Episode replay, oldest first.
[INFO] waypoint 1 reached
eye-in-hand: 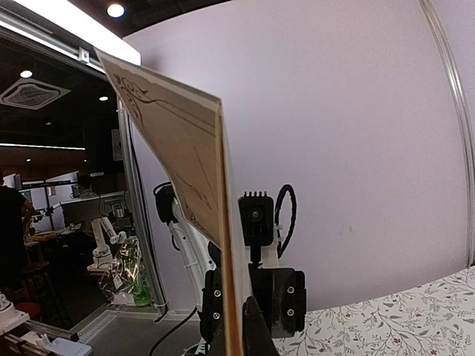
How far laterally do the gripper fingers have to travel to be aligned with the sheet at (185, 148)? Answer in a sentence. Seen from the wrist camera, the sheet at (185, 148) is offset from the fingertips by 27mm left.
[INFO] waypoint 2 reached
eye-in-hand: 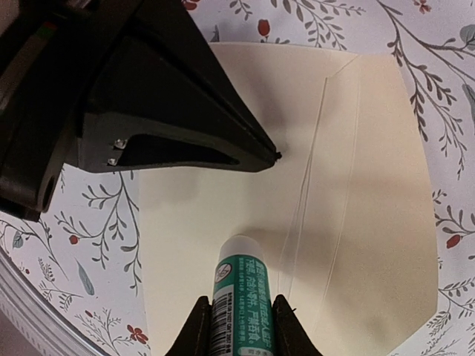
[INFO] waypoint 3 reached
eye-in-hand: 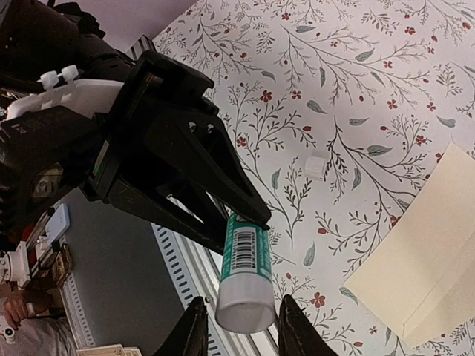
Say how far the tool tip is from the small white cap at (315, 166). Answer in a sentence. From the end effector fingertips to the small white cap at (315, 166) it is 225mm.
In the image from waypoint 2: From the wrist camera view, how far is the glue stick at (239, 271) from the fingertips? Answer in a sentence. From the fingertips, the distance to the glue stick at (239, 271) comes to 16mm.
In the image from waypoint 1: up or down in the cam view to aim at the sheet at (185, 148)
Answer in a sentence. Pointing the TCP at the sheet at (185, 148) means moving it in the image up.
